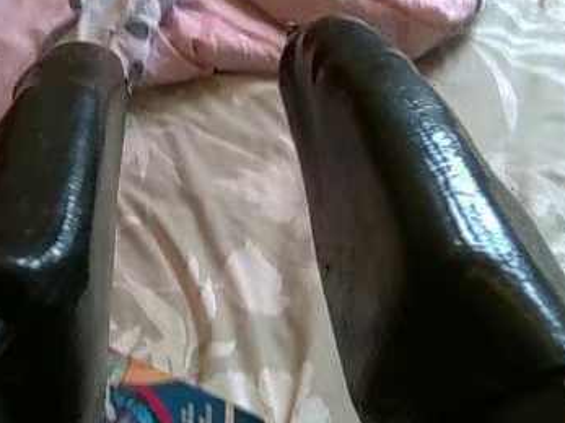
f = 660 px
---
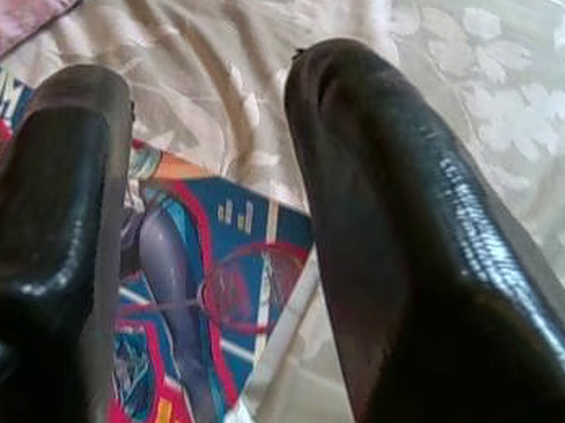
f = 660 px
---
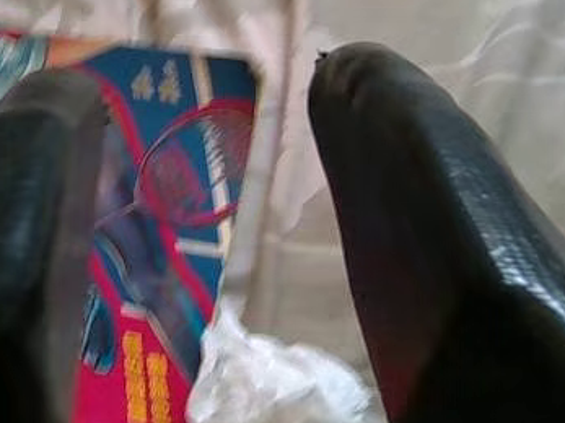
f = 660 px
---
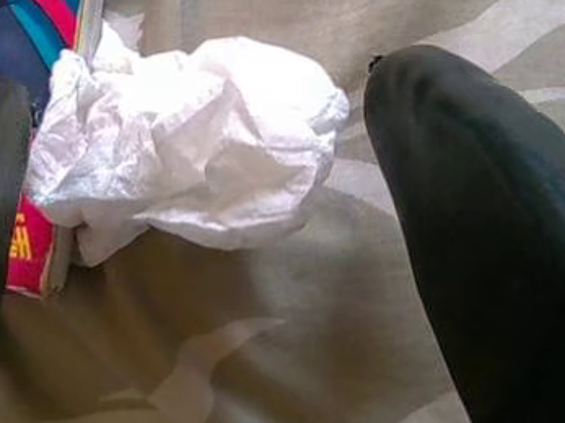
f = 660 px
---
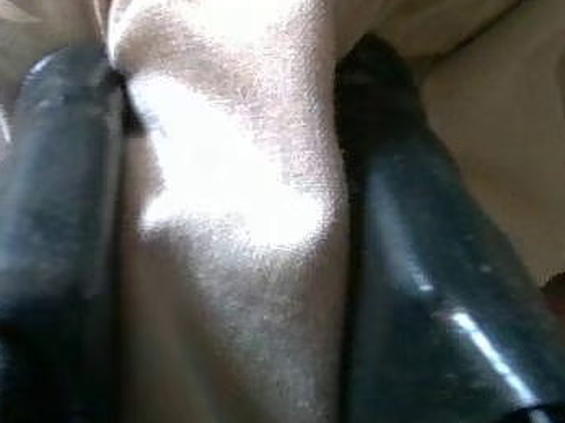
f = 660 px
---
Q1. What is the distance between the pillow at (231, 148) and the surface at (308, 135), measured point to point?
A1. About 0.3in.

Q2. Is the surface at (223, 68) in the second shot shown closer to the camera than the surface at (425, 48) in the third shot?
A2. Nope.

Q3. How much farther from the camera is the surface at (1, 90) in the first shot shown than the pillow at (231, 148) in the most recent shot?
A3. 14.1in.

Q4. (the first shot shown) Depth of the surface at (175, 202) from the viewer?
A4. About 17.9in.

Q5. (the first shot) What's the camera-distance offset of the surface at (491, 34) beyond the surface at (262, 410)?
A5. About 9.7in.

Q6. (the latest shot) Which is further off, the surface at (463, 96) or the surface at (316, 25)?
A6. The surface at (463, 96).

